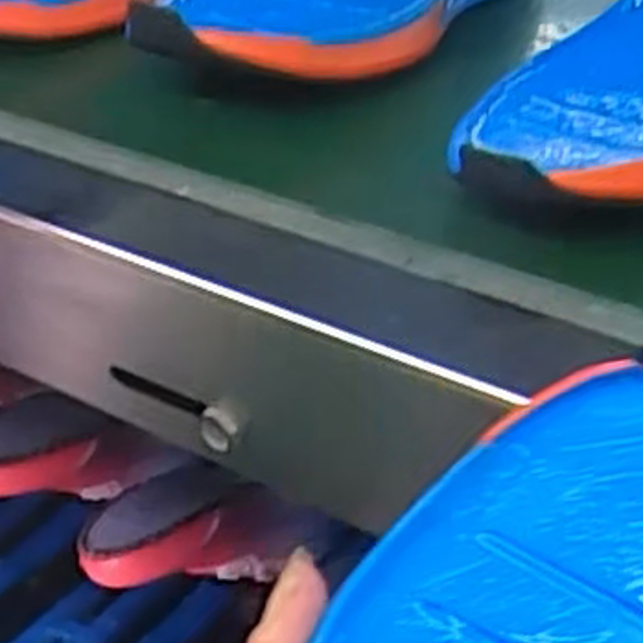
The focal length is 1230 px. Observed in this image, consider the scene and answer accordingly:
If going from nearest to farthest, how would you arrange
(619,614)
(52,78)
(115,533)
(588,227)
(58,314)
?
(619,614) < (588,227) < (58,314) < (52,78) < (115,533)

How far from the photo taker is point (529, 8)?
561 millimetres

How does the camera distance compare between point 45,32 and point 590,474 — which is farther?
point 45,32

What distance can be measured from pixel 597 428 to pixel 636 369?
0.052 feet

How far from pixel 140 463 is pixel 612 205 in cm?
52.2

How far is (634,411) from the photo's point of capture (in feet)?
0.872

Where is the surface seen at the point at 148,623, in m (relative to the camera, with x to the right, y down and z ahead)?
(-0.112, 0.196, 0.796)

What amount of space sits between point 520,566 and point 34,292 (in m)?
0.233

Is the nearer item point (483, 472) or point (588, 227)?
point (483, 472)

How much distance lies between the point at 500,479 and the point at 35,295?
0.719ft

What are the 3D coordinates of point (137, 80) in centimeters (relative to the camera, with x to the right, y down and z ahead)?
(-7.5, -9.9, 52.0)

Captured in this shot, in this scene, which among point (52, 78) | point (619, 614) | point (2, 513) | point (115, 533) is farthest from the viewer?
point (2, 513)

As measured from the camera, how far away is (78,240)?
412 millimetres

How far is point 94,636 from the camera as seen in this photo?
2.636 feet

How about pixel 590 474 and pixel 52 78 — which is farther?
pixel 52 78

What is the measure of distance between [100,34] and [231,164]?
13.7 centimetres

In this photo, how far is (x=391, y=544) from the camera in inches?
11.07

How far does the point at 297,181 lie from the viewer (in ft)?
1.391

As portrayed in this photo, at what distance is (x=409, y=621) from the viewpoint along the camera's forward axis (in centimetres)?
27.6

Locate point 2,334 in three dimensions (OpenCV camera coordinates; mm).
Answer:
(-121, 5, 479)

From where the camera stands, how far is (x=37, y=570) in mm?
851

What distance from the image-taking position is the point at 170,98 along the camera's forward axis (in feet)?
1.649
